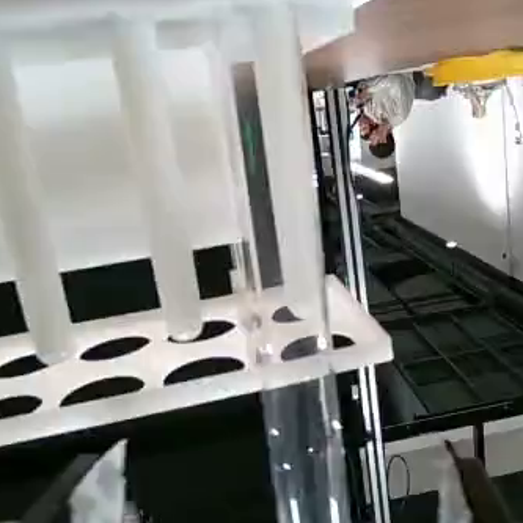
From the hand's current position, the rack near <93, 371> is to the left.
In the gripper's forward direction, the gap from the tips to the rack near <93, 371> measures 24mm.
The up/down offset of the rack near <93, 371> from the tool axis, in the gripper's frame, is 18mm up.
